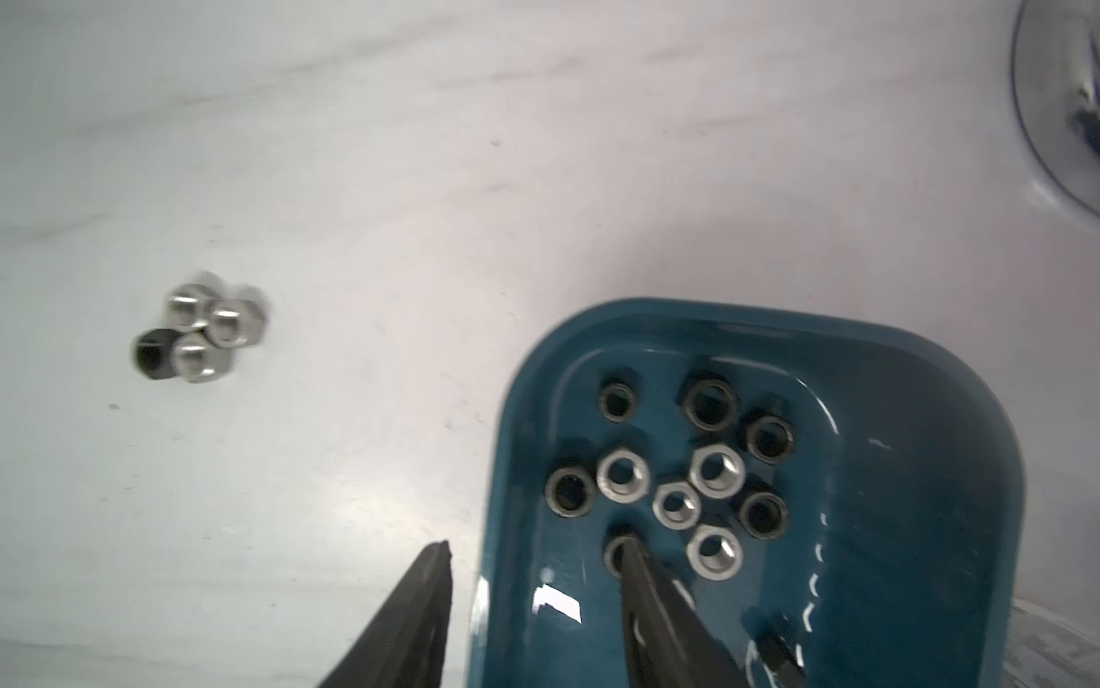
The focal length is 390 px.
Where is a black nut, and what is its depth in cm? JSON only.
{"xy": [154, 342], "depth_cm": 20.1}
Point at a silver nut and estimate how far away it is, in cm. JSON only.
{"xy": [719, 483], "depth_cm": 17.5}
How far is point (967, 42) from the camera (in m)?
0.17
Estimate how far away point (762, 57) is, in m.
0.18
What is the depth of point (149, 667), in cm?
21.9
